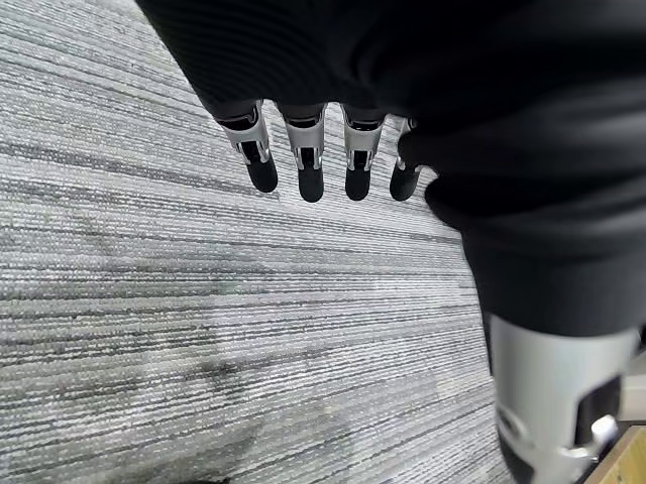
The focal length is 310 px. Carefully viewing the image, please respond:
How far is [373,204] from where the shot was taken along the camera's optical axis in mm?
525

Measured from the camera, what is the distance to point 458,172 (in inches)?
2.38

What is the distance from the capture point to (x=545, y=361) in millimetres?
65

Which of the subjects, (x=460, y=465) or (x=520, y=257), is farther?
(x=460, y=465)

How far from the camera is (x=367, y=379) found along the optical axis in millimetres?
392

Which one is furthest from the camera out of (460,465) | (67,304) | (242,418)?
(460,465)

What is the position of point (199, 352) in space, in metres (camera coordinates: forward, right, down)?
(0.294, -0.121, 0.086)

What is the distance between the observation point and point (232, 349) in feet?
1.020

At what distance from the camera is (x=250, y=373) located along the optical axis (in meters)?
0.314

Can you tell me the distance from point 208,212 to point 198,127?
0.369ft

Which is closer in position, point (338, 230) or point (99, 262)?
point (99, 262)

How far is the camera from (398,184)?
18.3 centimetres

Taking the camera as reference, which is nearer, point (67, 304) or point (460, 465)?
point (67, 304)

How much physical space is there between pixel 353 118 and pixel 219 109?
2.22 inches

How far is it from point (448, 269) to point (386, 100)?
1.849ft

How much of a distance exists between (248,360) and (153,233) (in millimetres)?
155

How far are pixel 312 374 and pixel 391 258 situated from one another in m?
0.230

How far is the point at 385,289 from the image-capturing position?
0.467 meters

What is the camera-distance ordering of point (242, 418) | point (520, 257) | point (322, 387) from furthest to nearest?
point (322, 387), point (242, 418), point (520, 257)

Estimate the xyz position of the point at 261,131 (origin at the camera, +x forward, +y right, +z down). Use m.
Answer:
(0.136, -0.029, -0.055)

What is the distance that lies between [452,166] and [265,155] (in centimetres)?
11.3

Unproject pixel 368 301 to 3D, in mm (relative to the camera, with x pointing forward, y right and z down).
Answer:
(439, 54, 58)

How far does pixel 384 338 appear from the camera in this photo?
1.416 ft
